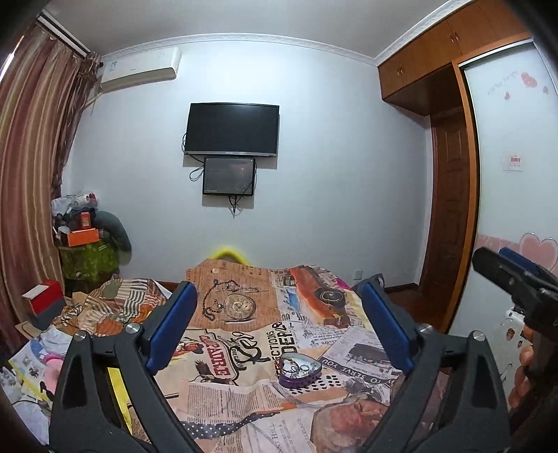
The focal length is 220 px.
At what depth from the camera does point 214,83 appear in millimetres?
1481

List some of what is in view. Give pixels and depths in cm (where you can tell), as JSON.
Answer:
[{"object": "purple heart-shaped jewelry box", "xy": [299, 370], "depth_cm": 39.5}, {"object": "striped curtain", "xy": [31, 167]}, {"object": "wooden door", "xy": [450, 223], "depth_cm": 162.2}, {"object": "smaller screen", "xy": [228, 176], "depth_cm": 155.2}, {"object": "patterned bedspread", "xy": [244, 335]}, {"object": "wall-mounted TV", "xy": [232, 130], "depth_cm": 150.8}]

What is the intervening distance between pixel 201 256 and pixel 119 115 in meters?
1.555

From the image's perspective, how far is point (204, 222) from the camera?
5.392 ft

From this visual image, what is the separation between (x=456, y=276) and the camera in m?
1.480

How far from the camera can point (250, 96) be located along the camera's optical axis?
5.094 ft

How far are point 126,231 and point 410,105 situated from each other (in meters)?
2.989

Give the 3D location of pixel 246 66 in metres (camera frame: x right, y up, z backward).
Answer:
(-0.300, 1.398, -1.498)

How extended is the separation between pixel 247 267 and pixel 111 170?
1.533m

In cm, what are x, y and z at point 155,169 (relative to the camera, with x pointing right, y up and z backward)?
(-102.1, 45.9, -150.7)

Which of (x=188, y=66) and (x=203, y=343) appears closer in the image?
(x=203, y=343)

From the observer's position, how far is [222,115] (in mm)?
1475

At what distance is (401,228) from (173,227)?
7.093ft

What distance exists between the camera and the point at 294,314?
30.11 inches

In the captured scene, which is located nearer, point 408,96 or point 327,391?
point 327,391

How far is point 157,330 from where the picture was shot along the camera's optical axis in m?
0.075

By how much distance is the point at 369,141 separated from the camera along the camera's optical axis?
1778 millimetres
